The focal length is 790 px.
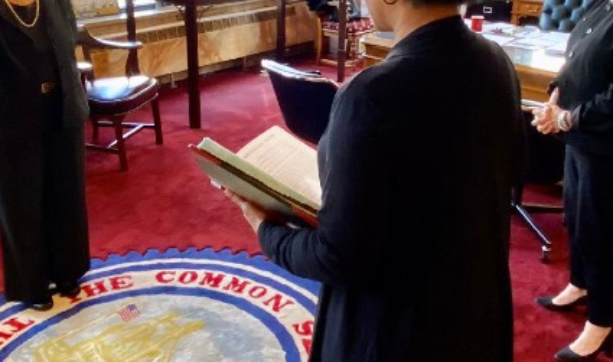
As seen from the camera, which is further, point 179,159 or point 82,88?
point 179,159

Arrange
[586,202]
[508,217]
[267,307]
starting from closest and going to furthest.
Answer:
1. [508,217]
2. [586,202]
3. [267,307]

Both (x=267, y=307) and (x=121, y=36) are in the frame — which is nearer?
(x=267, y=307)

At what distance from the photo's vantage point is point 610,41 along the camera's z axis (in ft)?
7.93

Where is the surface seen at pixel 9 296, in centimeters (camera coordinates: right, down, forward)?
(-115, 45, 301)

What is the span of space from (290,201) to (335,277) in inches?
6.9

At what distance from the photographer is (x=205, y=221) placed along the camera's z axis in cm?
391

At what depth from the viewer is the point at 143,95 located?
4510 mm

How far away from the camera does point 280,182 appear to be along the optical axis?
143 cm

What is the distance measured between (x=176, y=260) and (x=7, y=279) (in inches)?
30.2

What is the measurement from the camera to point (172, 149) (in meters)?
4.96

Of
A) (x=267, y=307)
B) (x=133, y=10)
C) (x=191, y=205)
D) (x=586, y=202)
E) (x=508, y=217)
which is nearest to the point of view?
(x=508, y=217)

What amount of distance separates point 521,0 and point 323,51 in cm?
191

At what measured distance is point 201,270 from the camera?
3407 mm

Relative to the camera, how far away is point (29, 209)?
2.83 meters

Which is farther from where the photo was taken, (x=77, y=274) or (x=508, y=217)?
(x=77, y=274)

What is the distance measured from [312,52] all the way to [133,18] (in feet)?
7.96

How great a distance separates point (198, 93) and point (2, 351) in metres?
2.86

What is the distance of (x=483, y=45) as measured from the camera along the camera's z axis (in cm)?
129

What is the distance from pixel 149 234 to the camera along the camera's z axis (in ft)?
12.3

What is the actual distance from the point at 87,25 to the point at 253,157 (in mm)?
4458

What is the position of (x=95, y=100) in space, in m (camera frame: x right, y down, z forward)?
(-1.13, -0.43, 4.27)

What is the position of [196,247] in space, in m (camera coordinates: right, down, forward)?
(-0.51, 0.31, 3.63)
